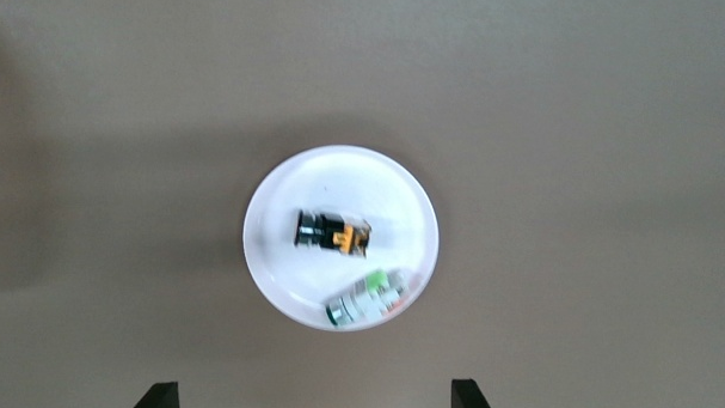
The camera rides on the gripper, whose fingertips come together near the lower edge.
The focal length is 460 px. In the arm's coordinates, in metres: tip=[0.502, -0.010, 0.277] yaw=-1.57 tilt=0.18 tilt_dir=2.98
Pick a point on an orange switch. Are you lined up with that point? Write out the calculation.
Orange switch: at (330, 233)
Spot straight below the gripper: (339, 195)
Gap right in the picture ≈ -0.008 m
Gap up in the picture ≈ -0.026 m
Picture right, in the arm's axes = (cos(yaw), sin(yaw)) = (cos(-1.57), sin(-1.57)) = (0.001, -1.000)
Picture up, in the arm's axes = (-sin(yaw), cos(yaw)) = (1.000, 0.001)
Move = gap right × picture right + gap up × picture up = -0.008 × (0.001, -1.000) + (-0.026) × (1.000, 0.001) = (-0.026, 0.008) m
New position = tip + move = (0.502, -0.010) + (-0.026, 0.008) = (0.476, -0.002) m
Length of the move = √((-0.026)² + 0.008²) = 0.027 m
Lined up (within 0.02 m)? 0.027 ≥ 0.02, so no
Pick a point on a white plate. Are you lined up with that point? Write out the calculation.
White plate: at (277, 260)
Spot straight below the gripper: (339, 195)
Gap right in the picture ≈ -0.062 m
Gap up in the picture ≈ -0.064 m
Picture right, in the arm's axes = (cos(yaw), sin(yaw)) = (cos(-1.57), sin(-1.57)) = (0.001, -1.000)
Picture up, in the arm's axes = (-sin(yaw), cos(yaw)) = (1.000, 0.001)
Move = gap right × picture right + gap up × picture up = -0.062 × (0.001, -1.000) + (-0.064) × (1.000, 0.001) = (-0.064, 0.062) m
New position = tip + move = (0.502, -0.010) + (-0.064, 0.062) = (0.438, 0.052) m
Length of the move = √((-0.064)² + 0.062²) = 0.089 m
Lined up (within 0.02 m)? 0.089 ≥ 0.02, so no
